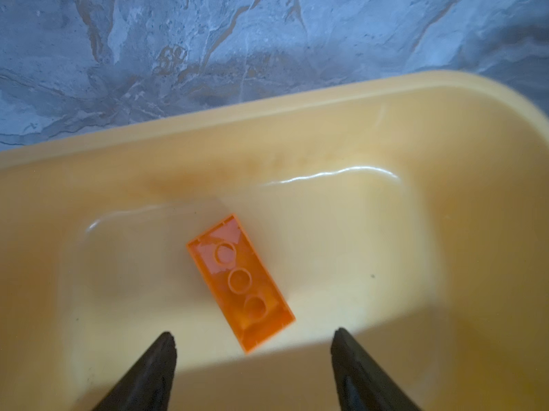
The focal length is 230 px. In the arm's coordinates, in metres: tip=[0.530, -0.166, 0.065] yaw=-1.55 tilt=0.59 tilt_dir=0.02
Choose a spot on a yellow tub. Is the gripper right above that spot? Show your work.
Yellow tub: pixel (402, 190)
Going straight down, the gripper lands at: (250, 320)
Offset right in the image: about 0.094 m
Offset up in the image: about 0.067 m
Image right, in the arm's axes = (cos(yaw), sin(yaw)) = (cos(-1.55), sin(-1.55)) = (0.021, -1.000)
Image up, in the arm's axes = (-sin(yaw), cos(yaw)) = (1.000, 0.021)
Move = offset right * image right + offset up * image up = 0.094 * (0.021, -1.000) + 0.067 * (1.000, 0.021) = (0.069, -0.093) m
Target = tip + move = (0.530, -0.166) + (0.069, -0.093) = (0.599, -0.259) m
Distance to move = sqrt(0.069^2 + (-0.093)^2) = 0.116 m
Lined up (within 0.02 m)? 0.116 >= 0.02, so no
